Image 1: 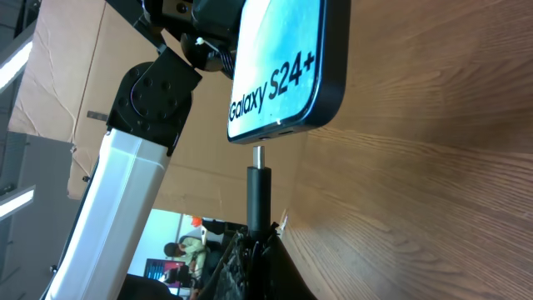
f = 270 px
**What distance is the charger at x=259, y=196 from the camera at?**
0.091m

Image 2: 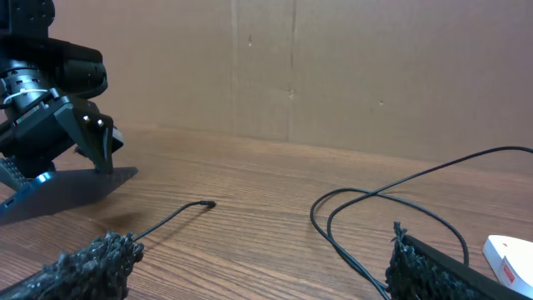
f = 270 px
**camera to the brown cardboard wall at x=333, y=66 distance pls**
0.569m

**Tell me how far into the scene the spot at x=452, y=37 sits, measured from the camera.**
0.485m

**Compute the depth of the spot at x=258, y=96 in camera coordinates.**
0.648m

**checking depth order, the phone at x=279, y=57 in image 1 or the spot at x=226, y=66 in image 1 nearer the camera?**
The phone at x=279, y=57 in image 1

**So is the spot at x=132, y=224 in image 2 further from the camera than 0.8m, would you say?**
No

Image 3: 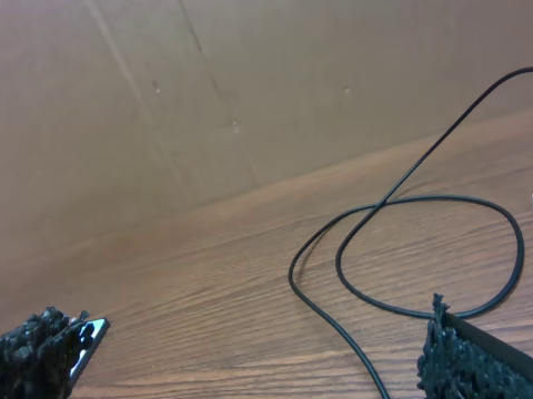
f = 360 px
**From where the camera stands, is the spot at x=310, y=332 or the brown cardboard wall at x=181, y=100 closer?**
The spot at x=310, y=332

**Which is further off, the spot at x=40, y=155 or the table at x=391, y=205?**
The spot at x=40, y=155

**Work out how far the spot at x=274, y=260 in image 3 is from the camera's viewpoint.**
0.445m

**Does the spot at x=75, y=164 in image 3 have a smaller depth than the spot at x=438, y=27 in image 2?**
No

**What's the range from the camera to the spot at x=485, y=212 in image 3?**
0.378m

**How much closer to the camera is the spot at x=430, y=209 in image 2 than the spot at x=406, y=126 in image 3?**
0.166m

